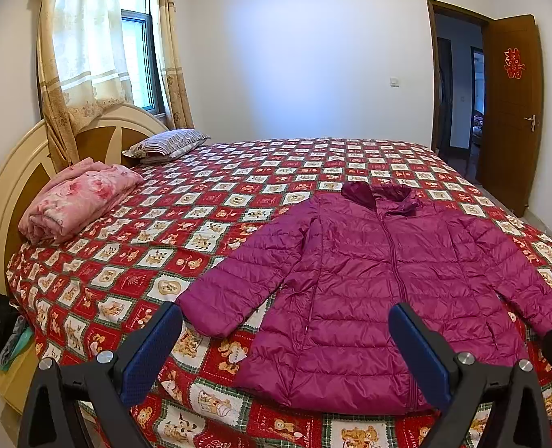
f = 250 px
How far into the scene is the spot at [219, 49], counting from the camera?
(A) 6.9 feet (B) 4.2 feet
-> (A) 6.9 feet
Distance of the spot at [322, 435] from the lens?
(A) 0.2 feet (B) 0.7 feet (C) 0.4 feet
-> (B) 0.7 feet
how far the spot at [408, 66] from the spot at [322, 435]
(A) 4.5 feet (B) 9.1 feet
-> (B) 9.1 feet
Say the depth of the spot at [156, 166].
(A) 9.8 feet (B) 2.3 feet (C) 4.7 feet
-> (C) 4.7 feet
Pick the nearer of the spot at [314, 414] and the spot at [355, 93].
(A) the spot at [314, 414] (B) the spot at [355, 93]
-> (A) the spot at [314, 414]
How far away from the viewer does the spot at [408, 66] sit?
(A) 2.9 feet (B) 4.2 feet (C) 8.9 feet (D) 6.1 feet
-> (D) 6.1 feet
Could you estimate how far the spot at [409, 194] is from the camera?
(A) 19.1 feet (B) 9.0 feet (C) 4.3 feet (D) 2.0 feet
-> (D) 2.0 feet
